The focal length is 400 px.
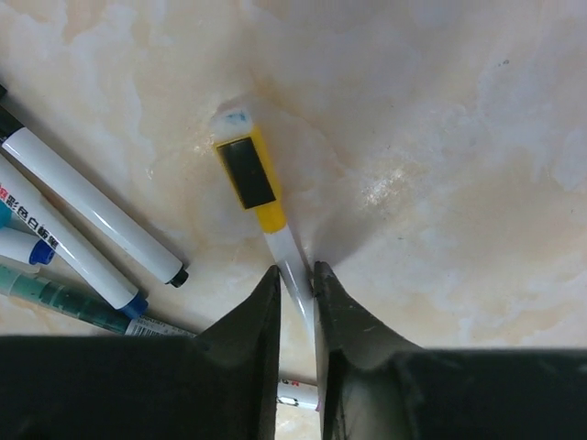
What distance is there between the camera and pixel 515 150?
0.13m

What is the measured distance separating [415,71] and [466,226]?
0.06 meters

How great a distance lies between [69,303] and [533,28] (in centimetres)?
18.1

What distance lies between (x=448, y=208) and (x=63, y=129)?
0.13m

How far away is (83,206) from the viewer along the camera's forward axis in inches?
5.13

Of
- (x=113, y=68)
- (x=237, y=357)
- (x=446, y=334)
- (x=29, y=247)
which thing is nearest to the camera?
(x=237, y=357)

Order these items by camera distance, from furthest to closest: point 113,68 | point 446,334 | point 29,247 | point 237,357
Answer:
point 446,334 → point 29,247 → point 113,68 → point 237,357

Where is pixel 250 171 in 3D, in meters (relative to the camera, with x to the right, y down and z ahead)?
(-0.013, -0.015, 0.125)

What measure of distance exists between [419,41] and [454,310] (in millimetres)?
104

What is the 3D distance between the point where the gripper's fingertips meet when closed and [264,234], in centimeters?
2.1

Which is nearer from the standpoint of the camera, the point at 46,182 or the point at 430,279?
the point at 46,182

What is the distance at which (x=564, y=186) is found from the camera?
13.3cm

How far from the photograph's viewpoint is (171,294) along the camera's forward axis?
15.8 centimetres

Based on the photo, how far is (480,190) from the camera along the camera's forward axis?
13.4cm

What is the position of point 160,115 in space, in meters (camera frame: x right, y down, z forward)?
(-0.041, -0.033, 0.124)

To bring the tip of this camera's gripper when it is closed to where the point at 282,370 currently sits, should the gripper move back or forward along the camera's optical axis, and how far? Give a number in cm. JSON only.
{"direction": "forward", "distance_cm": 2.8}

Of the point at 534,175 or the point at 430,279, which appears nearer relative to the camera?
the point at 534,175

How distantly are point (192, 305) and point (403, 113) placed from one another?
108mm

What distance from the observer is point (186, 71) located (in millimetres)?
118

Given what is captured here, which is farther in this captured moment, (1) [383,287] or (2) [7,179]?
(1) [383,287]

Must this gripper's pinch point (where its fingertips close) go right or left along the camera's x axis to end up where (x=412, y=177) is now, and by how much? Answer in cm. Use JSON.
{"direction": "right", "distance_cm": 3.7}

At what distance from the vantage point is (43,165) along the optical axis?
12.3 cm

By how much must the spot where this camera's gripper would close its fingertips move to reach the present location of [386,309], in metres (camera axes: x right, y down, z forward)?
(0.035, 0.017, 0.011)

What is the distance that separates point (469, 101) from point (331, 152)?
0.04 metres

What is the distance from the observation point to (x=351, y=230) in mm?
143

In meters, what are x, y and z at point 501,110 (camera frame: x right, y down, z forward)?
(0.065, -0.034, 0.121)

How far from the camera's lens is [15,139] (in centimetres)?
11.9
